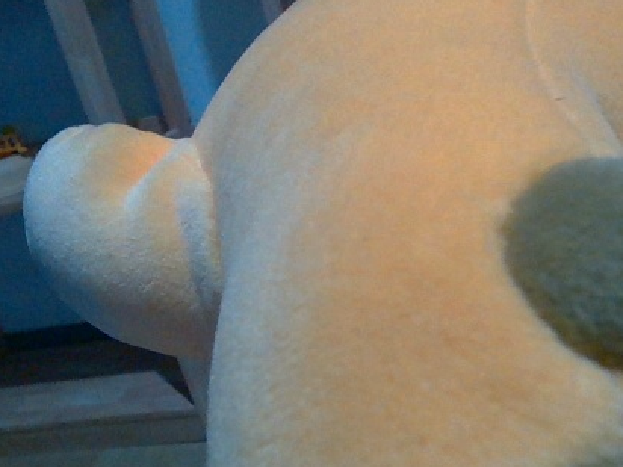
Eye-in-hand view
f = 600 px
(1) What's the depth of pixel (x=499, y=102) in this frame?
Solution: approximately 0.07 m
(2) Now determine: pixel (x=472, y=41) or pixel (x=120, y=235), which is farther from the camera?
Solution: pixel (x=120, y=235)
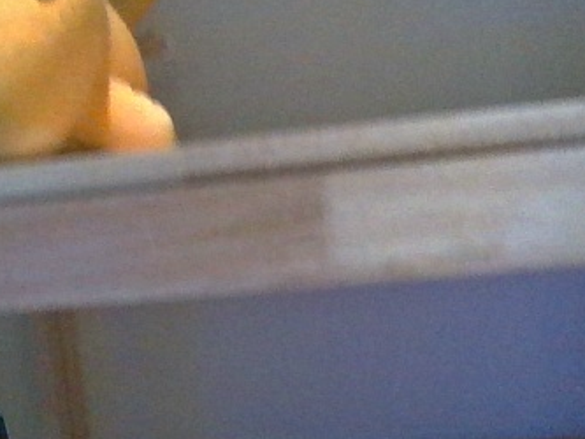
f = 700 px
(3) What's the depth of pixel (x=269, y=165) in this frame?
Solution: approximately 0.31 m
